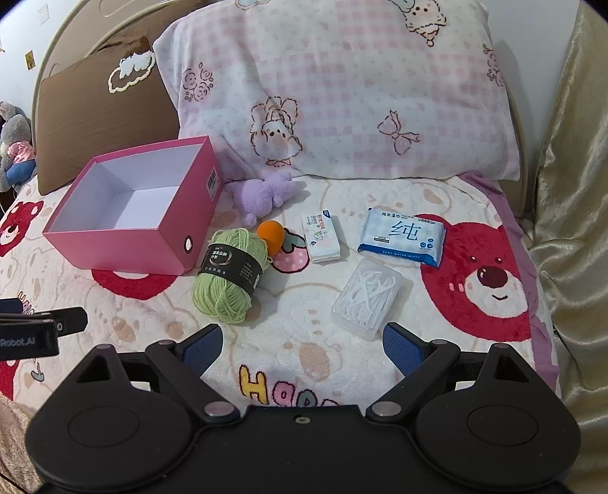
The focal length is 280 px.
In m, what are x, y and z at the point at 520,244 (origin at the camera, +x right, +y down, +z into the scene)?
(0.365, -0.031, 0.372)

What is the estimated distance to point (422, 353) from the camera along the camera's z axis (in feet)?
0.309

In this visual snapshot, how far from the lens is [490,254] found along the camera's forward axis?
360 millimetres

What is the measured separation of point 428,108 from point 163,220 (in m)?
0.439

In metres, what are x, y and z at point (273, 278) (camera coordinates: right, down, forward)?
(-0.039, 0.021, 0.383)

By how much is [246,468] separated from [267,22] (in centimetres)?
55.8

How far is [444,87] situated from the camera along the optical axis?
36.5 centimetres

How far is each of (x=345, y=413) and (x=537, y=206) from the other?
0.892m

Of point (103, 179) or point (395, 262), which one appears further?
point (103, 179)

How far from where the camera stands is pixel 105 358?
0.231ft

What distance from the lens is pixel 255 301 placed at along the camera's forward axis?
1.189ft

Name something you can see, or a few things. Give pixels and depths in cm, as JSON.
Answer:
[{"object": "pink box", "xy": [125, 212], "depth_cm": 48.6}, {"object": "bed", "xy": [304, 342], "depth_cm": 32.3}, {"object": "pillow", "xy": [342, 95], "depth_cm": 40.8}, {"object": "orange ball", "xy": [271, 236], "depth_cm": 39.0}]

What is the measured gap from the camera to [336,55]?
0.376 meters

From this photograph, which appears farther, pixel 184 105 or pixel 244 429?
pixel 184 105

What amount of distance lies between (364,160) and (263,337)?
1.076 ft

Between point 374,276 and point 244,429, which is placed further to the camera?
point 374,276

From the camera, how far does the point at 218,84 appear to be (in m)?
0.418

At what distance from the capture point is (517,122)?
45.9cm
